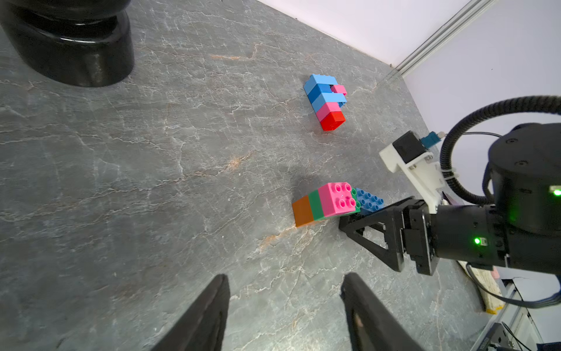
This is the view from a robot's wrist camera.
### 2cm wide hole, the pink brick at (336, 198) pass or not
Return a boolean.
false

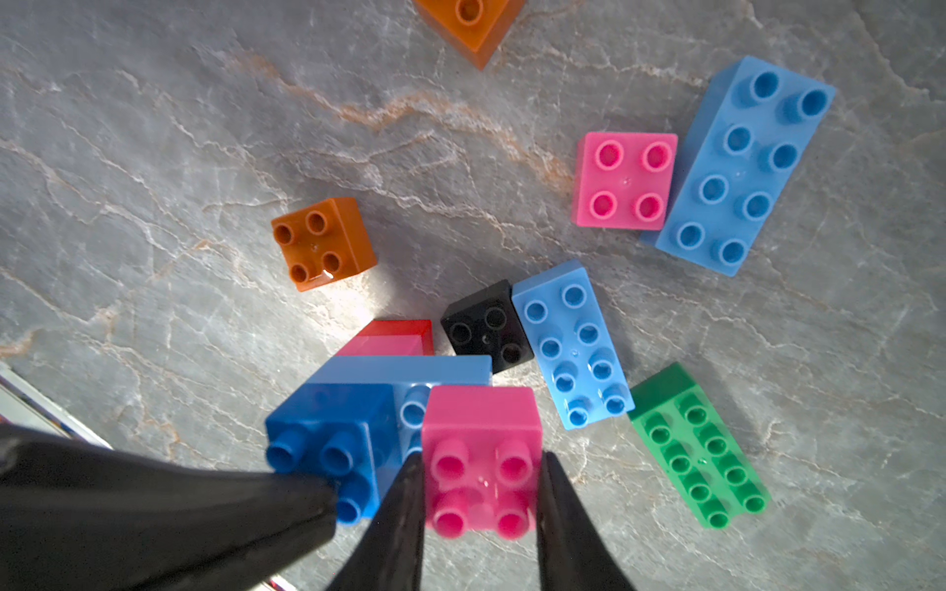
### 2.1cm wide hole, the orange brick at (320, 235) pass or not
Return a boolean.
false

